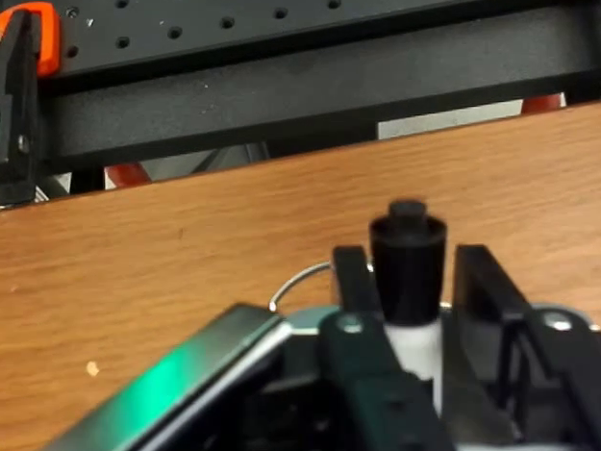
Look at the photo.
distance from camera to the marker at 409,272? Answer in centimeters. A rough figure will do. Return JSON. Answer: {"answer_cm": 16}
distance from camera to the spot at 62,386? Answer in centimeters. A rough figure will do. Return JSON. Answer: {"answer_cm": 27}
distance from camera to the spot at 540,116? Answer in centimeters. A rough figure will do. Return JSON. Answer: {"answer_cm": 29}
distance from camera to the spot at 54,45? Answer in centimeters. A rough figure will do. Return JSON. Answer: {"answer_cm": 34}
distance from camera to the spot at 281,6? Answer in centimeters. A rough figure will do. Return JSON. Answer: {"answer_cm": 34}
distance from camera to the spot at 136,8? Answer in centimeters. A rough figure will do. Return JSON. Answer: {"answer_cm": 35}
